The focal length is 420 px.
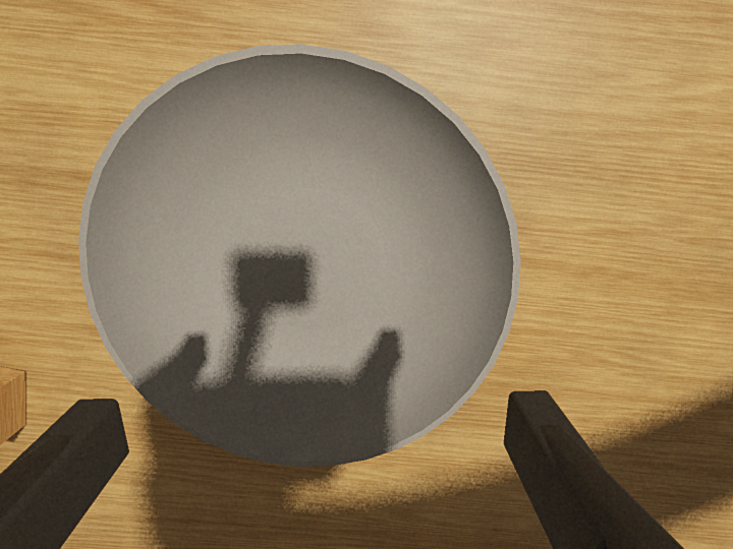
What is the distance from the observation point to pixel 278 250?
0.216m

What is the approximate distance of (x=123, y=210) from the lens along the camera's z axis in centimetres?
18.4

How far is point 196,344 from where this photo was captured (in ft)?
0.713

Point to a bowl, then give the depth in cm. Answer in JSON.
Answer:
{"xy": [299, 255], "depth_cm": 21.7}

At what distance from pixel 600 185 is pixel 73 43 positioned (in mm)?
257

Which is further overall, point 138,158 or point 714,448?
point 714,448

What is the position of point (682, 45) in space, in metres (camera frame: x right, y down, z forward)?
(0.143, -0.104, 0.191)

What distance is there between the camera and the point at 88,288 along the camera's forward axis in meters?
0.180

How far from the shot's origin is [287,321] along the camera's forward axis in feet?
0.748

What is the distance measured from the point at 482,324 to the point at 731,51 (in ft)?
0.551

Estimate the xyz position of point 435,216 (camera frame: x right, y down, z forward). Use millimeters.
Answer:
(33, -28, 201)

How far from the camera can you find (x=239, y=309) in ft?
0.739

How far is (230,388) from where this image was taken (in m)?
0.220

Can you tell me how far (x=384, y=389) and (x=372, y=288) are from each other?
54 mm

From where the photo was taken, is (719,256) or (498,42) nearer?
(498,42)

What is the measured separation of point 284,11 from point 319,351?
16.6 cm

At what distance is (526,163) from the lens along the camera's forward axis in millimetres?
207

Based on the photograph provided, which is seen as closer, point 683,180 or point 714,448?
point 683,180
